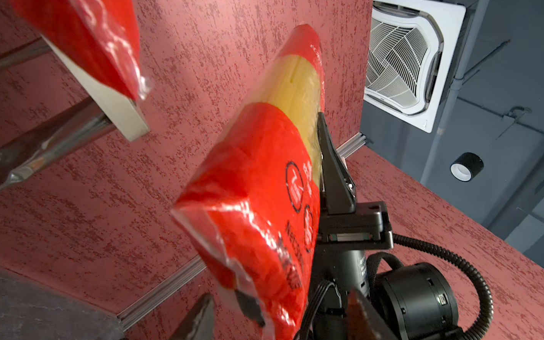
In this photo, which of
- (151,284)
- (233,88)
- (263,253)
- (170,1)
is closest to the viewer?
(263,253)

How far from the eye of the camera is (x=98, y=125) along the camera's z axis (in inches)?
6.60

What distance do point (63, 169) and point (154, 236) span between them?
267 mm

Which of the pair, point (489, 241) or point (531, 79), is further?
point (531, 79)

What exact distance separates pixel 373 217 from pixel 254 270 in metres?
0.130

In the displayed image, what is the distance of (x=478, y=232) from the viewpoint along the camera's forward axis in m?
0.701

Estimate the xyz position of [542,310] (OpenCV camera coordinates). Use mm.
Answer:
(621, 300, 583)

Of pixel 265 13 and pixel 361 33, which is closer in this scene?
pixel 265 13

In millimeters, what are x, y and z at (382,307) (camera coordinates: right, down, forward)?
(101, 116, 237)

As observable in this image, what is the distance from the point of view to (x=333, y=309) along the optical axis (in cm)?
21.9

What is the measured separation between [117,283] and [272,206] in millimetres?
758

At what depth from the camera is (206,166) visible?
0.294 feet

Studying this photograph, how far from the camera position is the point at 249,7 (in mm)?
469

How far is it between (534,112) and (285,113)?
9.696ft

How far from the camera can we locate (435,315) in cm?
22.6

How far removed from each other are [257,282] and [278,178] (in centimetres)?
3.4

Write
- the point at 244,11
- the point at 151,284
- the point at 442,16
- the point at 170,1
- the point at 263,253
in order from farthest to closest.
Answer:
the point at 442,16, the point at 151,284, the point at 244,11, the point at 170,1, the point at 263,253

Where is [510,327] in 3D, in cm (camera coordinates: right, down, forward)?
(53.7, 33.0, 57.7)

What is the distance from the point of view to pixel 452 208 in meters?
0.756

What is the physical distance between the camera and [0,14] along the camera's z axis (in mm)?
320

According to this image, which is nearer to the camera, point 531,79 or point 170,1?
point 170,1

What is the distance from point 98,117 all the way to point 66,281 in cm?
60.4

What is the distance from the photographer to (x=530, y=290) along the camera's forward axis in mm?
608
